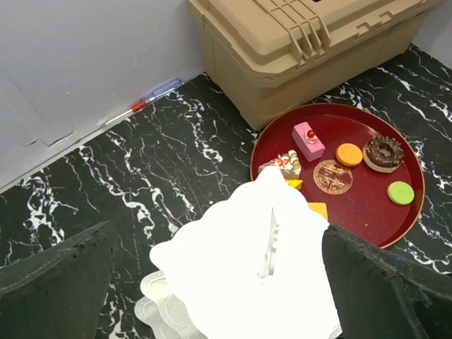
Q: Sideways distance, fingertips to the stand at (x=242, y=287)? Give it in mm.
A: About 19 millimetres right, I think.
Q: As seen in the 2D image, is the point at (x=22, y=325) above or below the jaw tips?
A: In the 2D image, the point at (x=22, y=325) is below the jaw tips.
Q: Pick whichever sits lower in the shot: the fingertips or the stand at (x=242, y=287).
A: In the shot, the stand at (x=242, y=287) appears lower than the fingertips.
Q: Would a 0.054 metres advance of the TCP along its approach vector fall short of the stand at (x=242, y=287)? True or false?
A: False.
